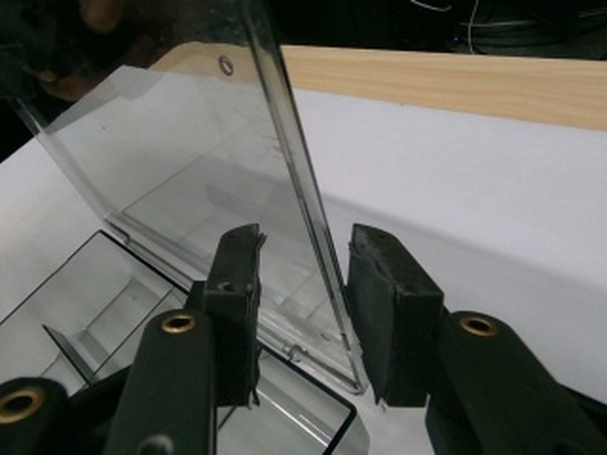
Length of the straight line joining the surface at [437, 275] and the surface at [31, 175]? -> 41.7 centimetres
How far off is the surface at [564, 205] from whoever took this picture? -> 21.0 centimetres
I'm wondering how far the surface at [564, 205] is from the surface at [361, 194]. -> 10.0 centimetres
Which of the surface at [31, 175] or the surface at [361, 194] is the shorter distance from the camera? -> the surface at [361, 194]
